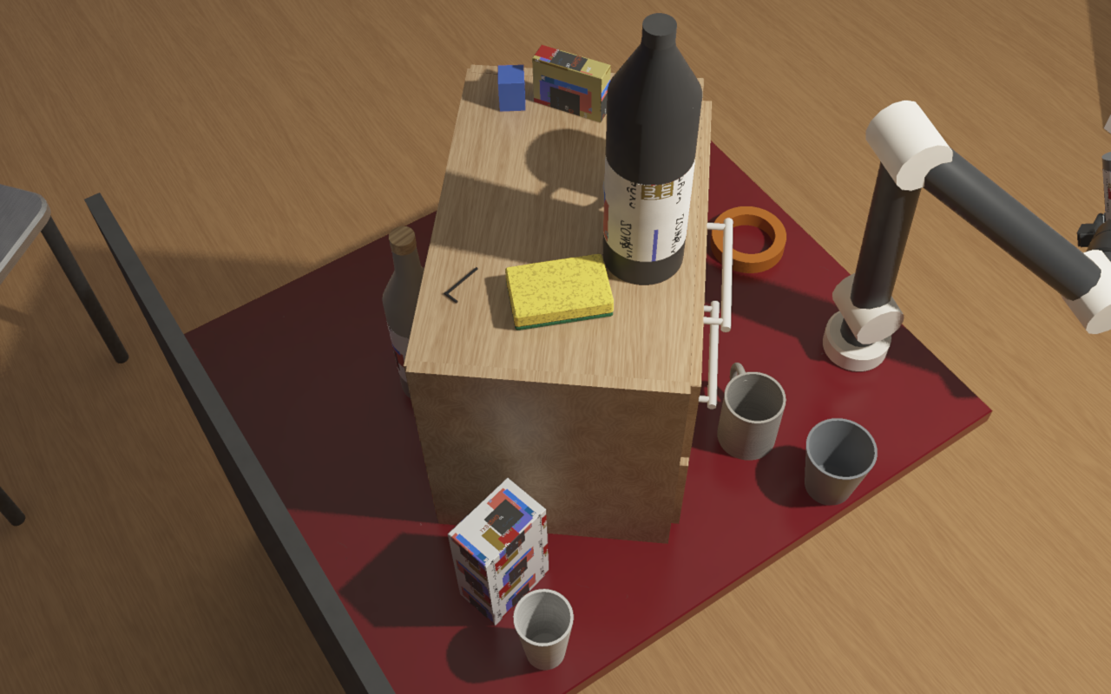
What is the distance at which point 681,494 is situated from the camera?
1373 mm

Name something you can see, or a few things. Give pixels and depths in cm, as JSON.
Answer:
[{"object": "block", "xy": [511, 88], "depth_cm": 136.0}, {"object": "cup", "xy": [543, 626], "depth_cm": 135.8}]

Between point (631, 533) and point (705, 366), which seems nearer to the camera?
point (631, 533)

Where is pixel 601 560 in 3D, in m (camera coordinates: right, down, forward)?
(0.057, 0.263, 1.427)

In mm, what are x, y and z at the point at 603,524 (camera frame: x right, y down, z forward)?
(59, 216, 1413)

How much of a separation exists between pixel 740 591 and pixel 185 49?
1912 millimetres

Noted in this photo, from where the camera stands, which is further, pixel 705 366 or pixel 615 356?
pixel 705 366

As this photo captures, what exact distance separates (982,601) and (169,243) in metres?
1.795

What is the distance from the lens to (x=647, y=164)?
1.087m

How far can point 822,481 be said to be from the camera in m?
1.411

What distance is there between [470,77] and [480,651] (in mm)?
691

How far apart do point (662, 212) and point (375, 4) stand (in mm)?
2065

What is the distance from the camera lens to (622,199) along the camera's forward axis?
3.740 feet

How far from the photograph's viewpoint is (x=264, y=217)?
257.3 centimetres

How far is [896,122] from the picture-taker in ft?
4.127

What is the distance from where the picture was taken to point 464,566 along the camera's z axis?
1304mm

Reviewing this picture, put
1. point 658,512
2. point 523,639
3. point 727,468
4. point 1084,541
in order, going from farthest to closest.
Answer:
point 1084,541, point 727,468, point 658,512, point 523,639

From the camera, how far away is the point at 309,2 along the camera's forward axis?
2.993 meters
